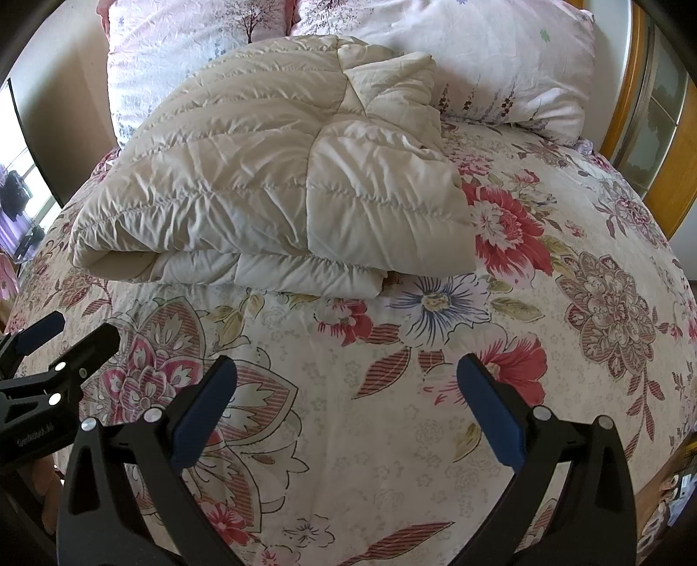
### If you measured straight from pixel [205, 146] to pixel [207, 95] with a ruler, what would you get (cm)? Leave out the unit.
7.1

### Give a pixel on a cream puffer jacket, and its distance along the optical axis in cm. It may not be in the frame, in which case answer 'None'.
[279, 187], 10.2 cm

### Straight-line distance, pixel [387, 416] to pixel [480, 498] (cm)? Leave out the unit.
6.5

